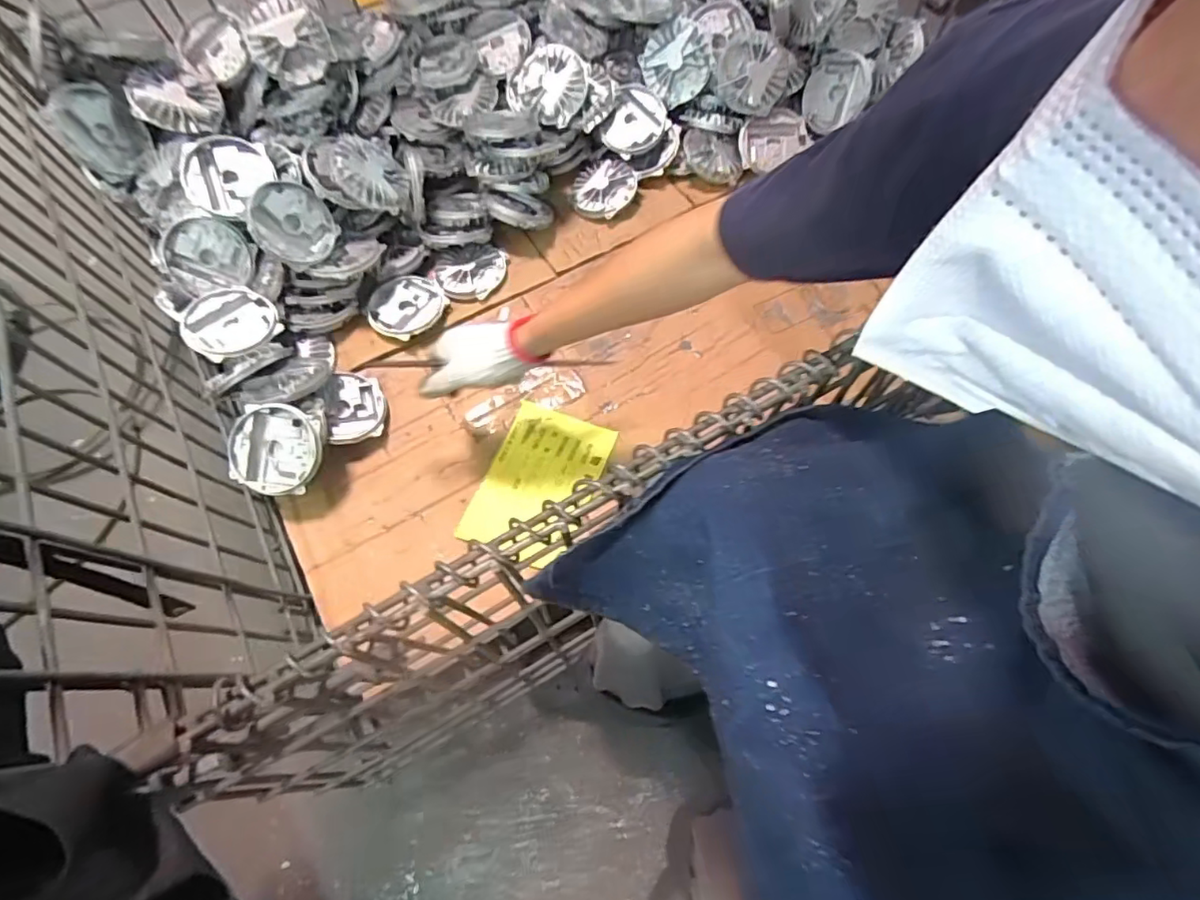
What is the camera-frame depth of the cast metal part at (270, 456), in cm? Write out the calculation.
Opposite edges: (226, 450), (323, 450)
Physical span across the line of sight ~ 12.0 cm
Span in the image = 323 - 226 = 97 px
Focal length ~ 570 px
Distance = focal length * physical span / span in the image = 570 * 12.0 / 97 = 70.5 cm
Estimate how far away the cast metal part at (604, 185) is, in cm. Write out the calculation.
Opposite edges: (570, 189), (638, 189)
Physical span across the line of sight ~ 10.6 cm
Span in the image = 638 - 570 = 68 px
Distance = focal length * physical span / span in the image = 570 * 10.6 / 68 = 88.9 cm
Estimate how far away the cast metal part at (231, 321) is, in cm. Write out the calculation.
Opposite edges: (182, 338), (276, 307)
Physical span across the line of sight ~ 13.3 cm
Span in the image = sqrt((276 - 182)**2 + (338 - 307)**2) = 99 px
Distance = focal length * physical span / span in the image = 570 * 13.3 / 99 = 76.6 cm
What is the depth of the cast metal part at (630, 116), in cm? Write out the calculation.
Opposite edges: (648, 89), (615, 153)
Physical span across the line of sight ~ 11.2 cm
Span in the image = sqrt((648 - 615)**2 + (153 - 89)**2) = 72 px
Distance = focal length * physical span / span in the image = 570 * 11.2 / 72 = 88.7 cm
